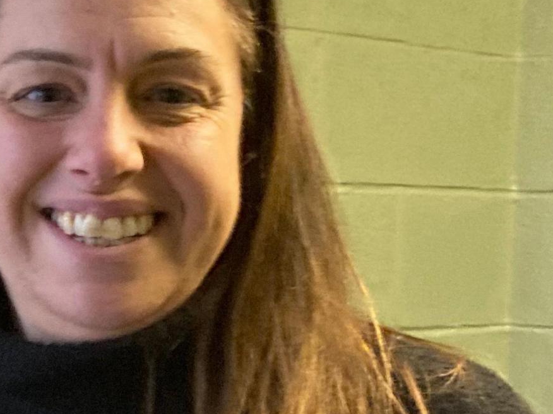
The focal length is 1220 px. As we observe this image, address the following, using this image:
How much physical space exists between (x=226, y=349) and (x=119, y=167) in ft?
0.58

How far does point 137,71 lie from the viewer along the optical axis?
957 mm

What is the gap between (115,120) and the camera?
95cm

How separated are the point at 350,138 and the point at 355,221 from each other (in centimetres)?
11

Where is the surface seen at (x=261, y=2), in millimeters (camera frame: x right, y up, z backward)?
(-14, 176, -1065)

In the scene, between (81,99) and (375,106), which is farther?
(375,106)

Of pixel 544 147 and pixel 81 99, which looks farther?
pixel 544 147

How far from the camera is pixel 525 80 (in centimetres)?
188

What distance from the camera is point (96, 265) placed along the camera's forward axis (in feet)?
3.18

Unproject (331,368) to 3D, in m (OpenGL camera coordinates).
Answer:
(0.04, -0.13, -0.98)

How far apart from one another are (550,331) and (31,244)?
41.2 inches

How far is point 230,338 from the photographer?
0.99 m

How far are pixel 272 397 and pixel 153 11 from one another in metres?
0.32

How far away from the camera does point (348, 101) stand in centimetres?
166

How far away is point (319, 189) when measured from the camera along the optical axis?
3.52 feet

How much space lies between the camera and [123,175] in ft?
3.11

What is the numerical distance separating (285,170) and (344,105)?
63cm

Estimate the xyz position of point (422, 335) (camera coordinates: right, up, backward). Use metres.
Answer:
(0.20, -0.18, -1.73)

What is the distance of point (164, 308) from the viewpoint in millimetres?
997

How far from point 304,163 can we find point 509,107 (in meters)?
0.89

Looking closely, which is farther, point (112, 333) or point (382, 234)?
point (382, 234)
